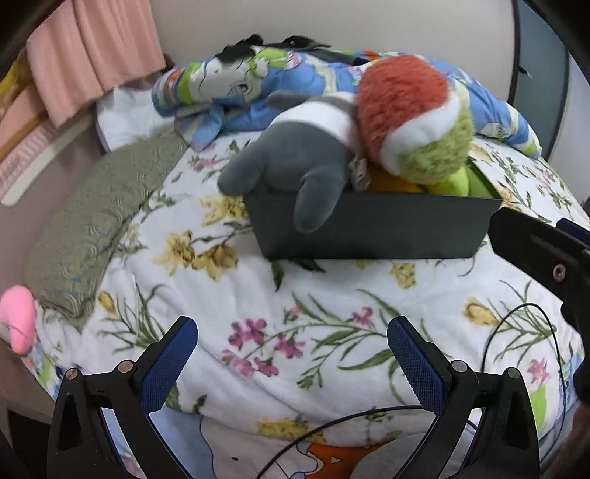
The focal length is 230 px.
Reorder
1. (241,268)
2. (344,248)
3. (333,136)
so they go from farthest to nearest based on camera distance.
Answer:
(241,268), (344,248), (333,136)

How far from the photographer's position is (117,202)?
1.375 feet

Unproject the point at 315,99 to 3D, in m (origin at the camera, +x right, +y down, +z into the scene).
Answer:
(0.028, -0.192, 0.240)

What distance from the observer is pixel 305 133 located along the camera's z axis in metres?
0.197

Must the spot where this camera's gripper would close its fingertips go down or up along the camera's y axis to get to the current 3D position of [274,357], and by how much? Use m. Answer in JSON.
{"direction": "down", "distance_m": 0.084}

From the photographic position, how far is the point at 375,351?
221 mm

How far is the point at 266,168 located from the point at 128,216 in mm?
413

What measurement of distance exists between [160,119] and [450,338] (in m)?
1.148

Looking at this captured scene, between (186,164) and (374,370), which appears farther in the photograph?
(186,164)

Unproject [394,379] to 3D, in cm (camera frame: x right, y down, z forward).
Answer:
(10.9, 13.9, 20.0)

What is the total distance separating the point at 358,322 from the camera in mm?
242

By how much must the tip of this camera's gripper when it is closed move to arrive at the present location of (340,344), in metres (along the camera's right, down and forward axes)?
(0.053, 0.068, 0.101)

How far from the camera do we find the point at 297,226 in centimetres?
19.9

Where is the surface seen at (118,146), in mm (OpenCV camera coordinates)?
(-629, -378, 570)

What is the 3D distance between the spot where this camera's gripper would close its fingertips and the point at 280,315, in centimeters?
13.8

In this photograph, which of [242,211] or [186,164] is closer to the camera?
[242,211]

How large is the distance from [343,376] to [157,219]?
0.450m

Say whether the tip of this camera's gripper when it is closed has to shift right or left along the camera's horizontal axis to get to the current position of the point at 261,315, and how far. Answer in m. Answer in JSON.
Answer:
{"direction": "left", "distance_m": 0.038}

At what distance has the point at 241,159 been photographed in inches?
7.98

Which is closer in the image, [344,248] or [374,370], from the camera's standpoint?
[374,370]

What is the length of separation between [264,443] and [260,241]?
243mm

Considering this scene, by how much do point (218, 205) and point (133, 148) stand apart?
0.480 meters

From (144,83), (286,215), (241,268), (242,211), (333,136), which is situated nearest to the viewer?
(333,136)

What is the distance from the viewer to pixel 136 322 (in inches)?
10.63

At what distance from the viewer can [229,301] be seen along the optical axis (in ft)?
0.923

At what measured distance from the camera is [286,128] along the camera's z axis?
20.3 centimetres

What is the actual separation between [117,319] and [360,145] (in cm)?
42.2
